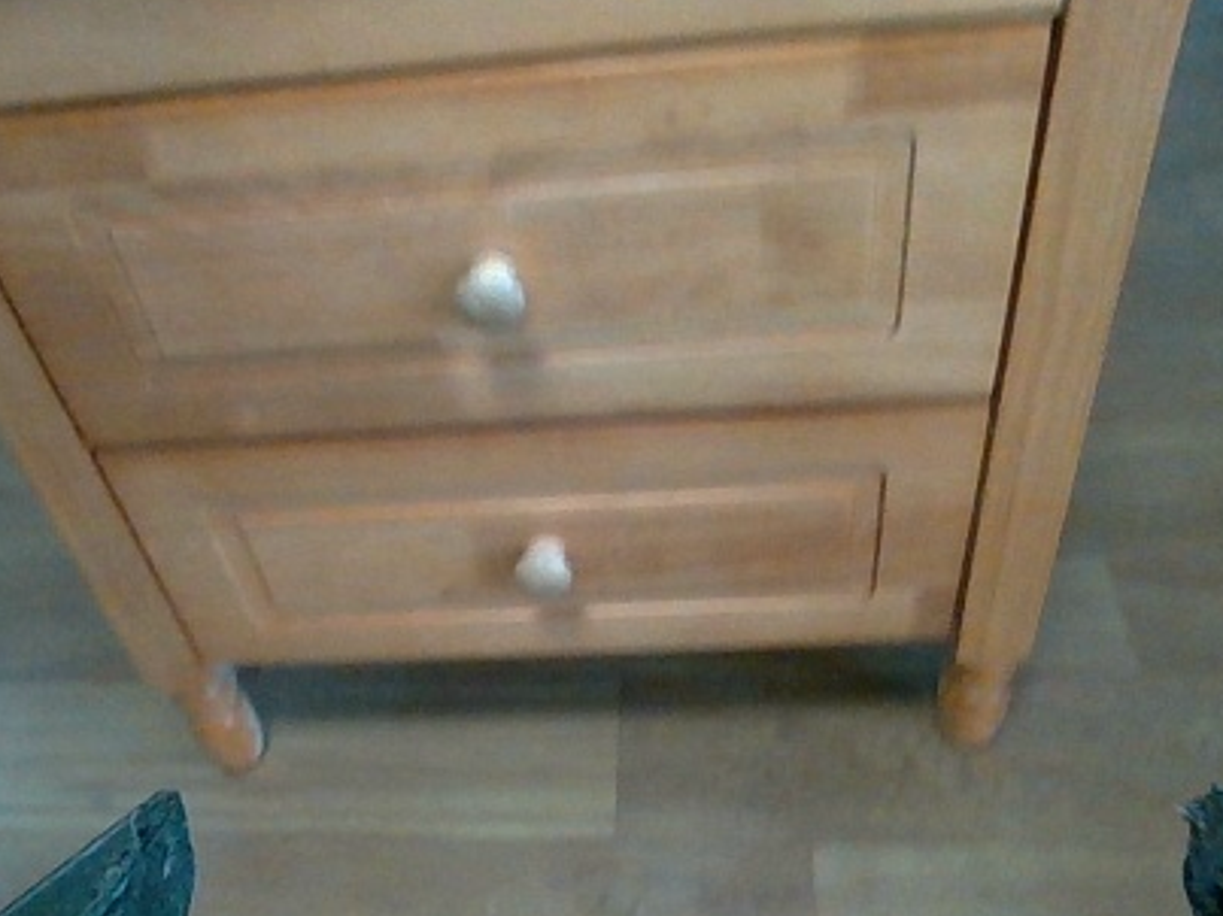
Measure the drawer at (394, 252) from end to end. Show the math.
True span ~ 36.4 cm
Edges: (5, 280), (1022, 208)
Span in the image = sqrt((1022 - 5)**2 + (280 - 208)**2) = 1020 px
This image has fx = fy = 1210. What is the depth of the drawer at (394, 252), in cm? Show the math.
Depth = focal length * true span / span in the image = 1210 * 36.4 / 1020 = 43.2 cm
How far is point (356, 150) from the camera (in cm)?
40.2
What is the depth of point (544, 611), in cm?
57.3
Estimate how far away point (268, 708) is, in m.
0.730
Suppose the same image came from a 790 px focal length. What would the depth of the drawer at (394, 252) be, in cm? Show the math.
Depth = focal length * true span / span in the image = 790 * 36.4 / 1020 = 28.2 cm
